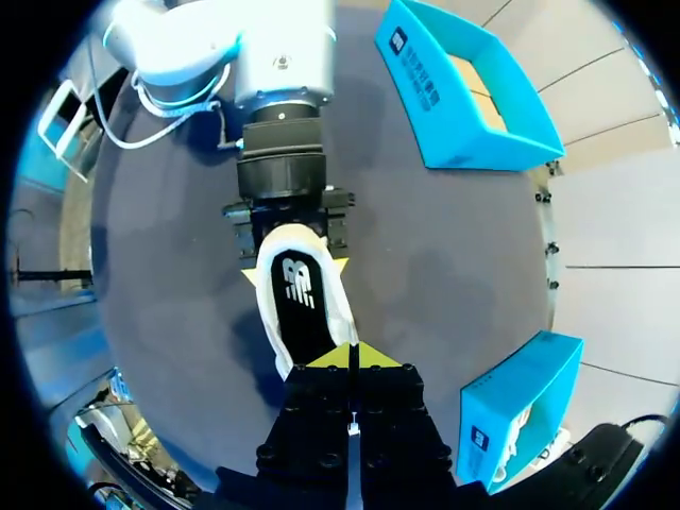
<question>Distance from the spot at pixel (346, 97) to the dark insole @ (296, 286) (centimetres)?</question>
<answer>Going straight from the dark insole @ (296, 286) to the spot at pixel (346, 97) covers 31.3 centimetres.</answer>
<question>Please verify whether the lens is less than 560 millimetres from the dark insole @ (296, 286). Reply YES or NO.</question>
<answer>YES</answer>
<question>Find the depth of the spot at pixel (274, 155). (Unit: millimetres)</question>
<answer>The camera is separated from the spot at pixel (274, 155) by 156 millimetres.</answer>
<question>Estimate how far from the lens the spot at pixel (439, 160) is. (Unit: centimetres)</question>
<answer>The range from the camera to the spot at pixel (439, 160) is 30.3 centimetres.</answer>
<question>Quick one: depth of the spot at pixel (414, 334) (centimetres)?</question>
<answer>The distance from the camera to the spot at pixel (414, 334) is 32.3 centimetres.</answer>
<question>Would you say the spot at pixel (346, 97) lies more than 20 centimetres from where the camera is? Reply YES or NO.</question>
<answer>YES</answer>
